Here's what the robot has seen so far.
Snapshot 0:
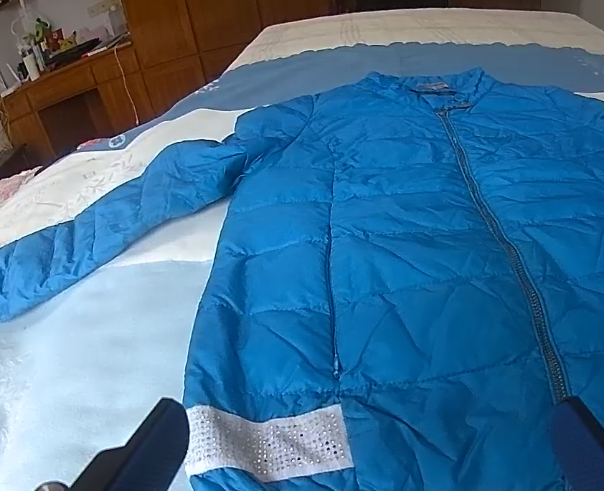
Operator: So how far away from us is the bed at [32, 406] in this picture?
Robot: 28.9 cm.
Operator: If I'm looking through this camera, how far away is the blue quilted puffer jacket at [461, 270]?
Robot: 26.7 cm.
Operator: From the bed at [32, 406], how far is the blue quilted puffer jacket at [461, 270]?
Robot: 34.6 cm.
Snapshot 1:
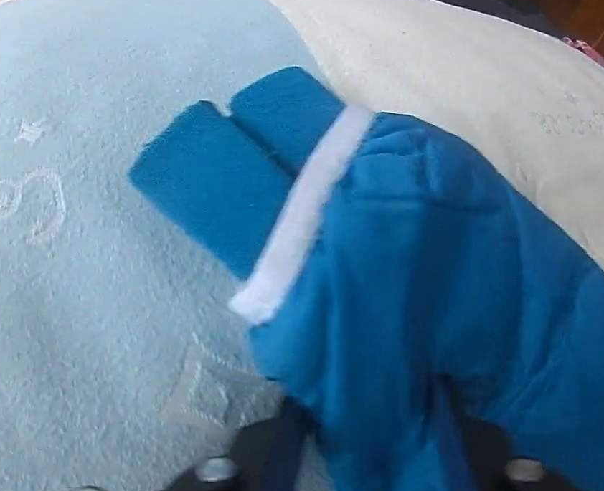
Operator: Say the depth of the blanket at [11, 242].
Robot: 12.2 cm.
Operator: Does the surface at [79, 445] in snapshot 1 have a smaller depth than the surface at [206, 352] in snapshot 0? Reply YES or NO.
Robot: YES.
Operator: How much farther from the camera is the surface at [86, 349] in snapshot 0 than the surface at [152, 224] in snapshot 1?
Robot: 17.9 cm.
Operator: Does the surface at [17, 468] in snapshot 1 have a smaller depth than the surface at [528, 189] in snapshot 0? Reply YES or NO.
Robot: YES.
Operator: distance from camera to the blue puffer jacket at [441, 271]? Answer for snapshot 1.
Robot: 11.8 cm.
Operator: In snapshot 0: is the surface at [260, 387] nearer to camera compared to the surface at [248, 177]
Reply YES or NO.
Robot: YES.
